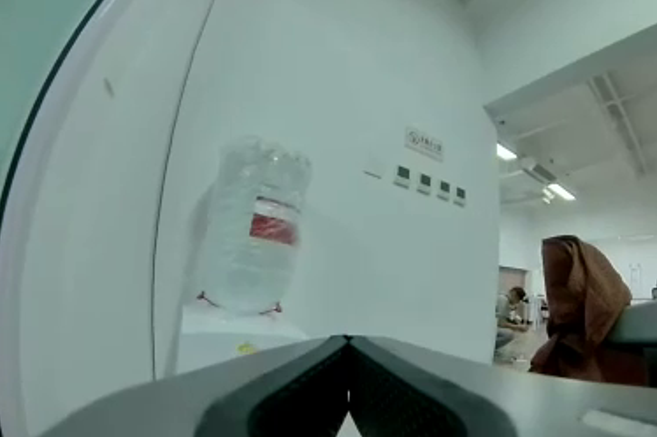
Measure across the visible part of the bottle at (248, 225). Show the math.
True size ≈ 22.7 cm
Opposite edges: (208, 218), (298, 234)
Size in pixels = √((298 - 208)² + (234 - 218)²) = 91 px
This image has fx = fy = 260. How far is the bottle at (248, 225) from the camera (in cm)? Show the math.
Distance = focal length · true size / size in pixels = 260 · 22.7 / 91 = 64.9 cm
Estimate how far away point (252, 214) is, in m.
0.600
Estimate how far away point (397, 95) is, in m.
1.190
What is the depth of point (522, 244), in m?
4.508
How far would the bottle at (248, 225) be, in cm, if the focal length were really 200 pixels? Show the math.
Distance = focal length · true size / size in pixels = 200 · 22.7 / 91 = 49.9 cm
